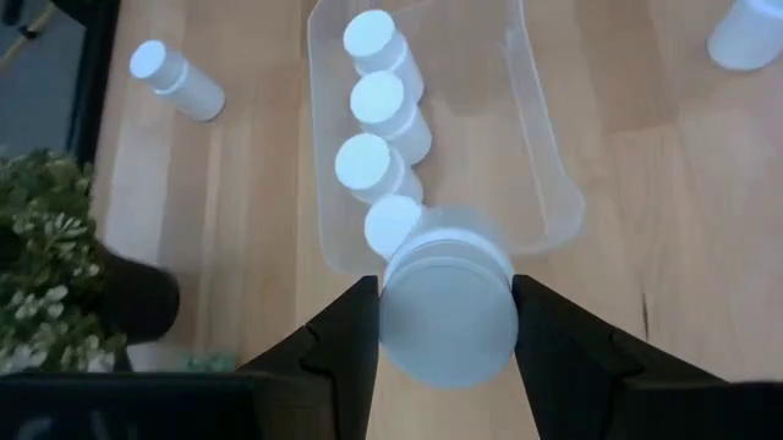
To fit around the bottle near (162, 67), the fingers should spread 38 millimetres.
